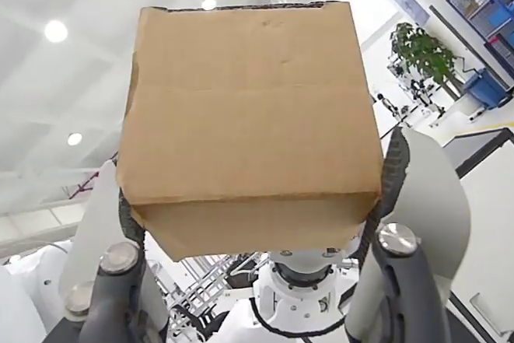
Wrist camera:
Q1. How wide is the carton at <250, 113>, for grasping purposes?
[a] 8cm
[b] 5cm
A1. [a] 8cm

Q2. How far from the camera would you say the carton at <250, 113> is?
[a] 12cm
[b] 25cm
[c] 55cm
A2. [a] 12cm

